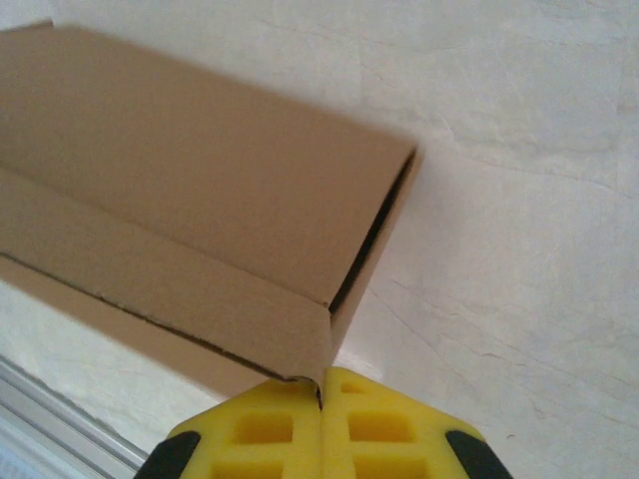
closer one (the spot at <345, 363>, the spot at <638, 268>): The spot at <638, 268>.
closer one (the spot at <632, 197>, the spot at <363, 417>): The spot at <363, 417>.
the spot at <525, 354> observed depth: 26cm.
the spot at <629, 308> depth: 24cm.
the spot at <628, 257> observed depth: 24cm.
